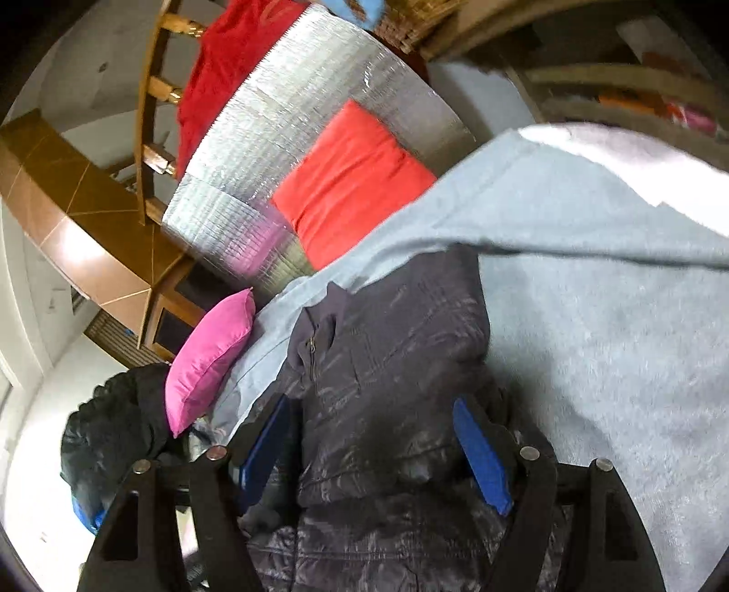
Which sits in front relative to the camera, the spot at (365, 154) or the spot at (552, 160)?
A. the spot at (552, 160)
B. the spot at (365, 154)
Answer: A
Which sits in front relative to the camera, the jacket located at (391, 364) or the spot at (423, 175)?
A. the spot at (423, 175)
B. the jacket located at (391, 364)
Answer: B
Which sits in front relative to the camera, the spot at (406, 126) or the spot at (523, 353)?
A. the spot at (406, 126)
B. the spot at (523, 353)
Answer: B
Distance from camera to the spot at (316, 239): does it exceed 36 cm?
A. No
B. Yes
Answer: B
